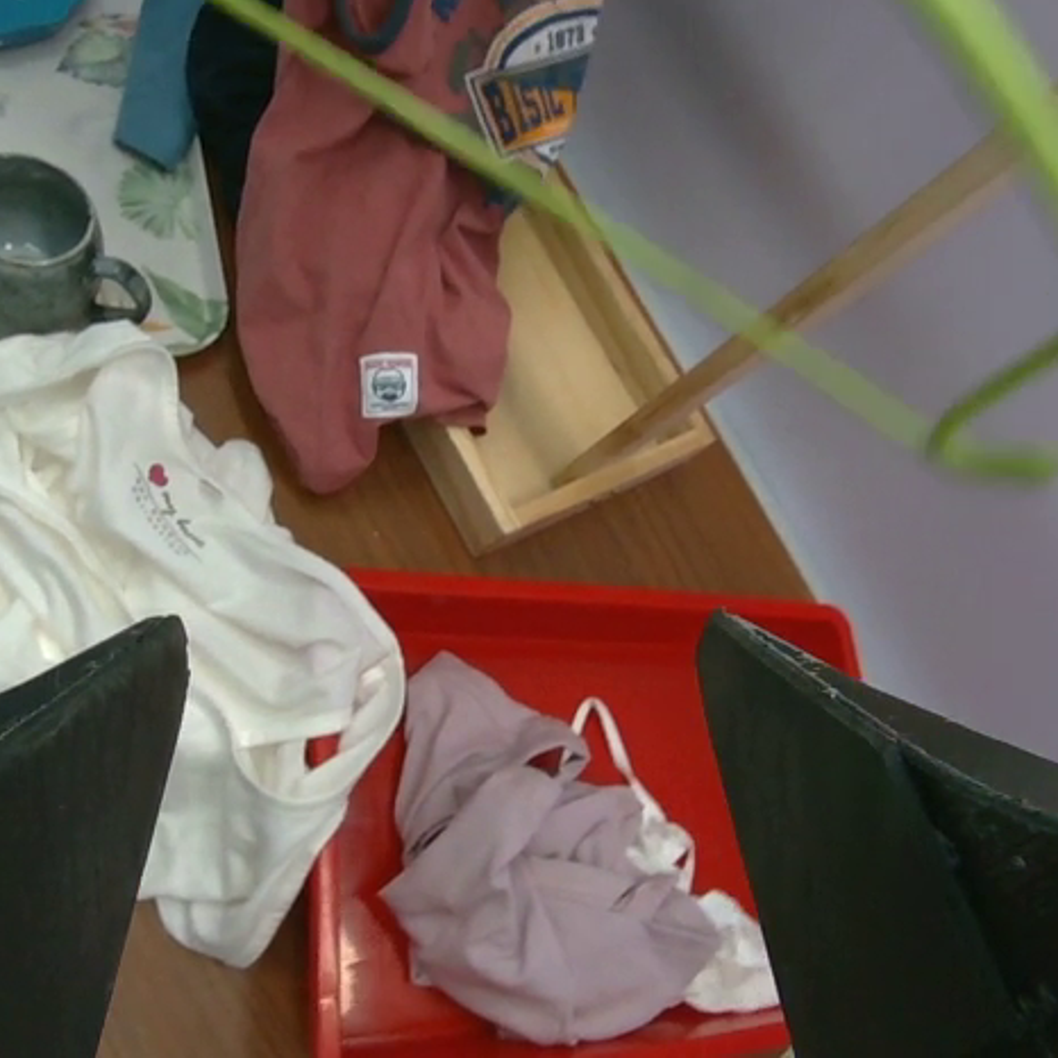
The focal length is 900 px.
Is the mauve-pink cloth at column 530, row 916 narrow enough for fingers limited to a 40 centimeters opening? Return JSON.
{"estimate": true}
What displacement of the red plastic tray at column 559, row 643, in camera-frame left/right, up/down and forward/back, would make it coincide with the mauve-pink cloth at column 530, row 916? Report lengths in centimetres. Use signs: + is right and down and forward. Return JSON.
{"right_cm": -4, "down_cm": 14, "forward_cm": -15}
